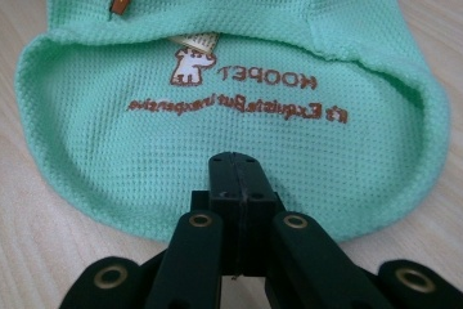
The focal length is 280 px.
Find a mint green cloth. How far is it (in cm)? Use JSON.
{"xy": [344, 137], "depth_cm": 9.8}
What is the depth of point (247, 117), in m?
0.102
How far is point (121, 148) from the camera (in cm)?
10.1
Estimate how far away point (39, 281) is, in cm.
11.0
